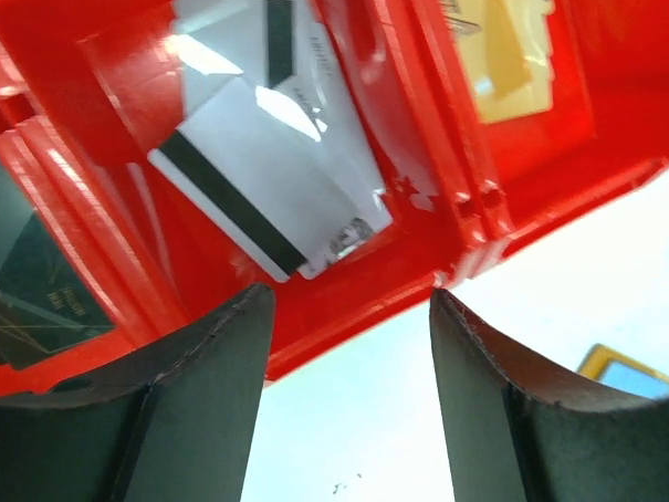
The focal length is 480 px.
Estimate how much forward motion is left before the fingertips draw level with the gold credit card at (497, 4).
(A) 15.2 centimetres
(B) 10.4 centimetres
(A) 15.2 centimetres
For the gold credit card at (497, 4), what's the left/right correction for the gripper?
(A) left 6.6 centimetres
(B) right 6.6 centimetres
(B) right 6.6 centimetres
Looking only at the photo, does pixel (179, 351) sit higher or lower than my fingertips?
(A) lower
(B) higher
(A) lower
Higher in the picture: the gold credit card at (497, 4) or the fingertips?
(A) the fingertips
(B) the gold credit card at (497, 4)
(B) the gold credit card at (497, 4)
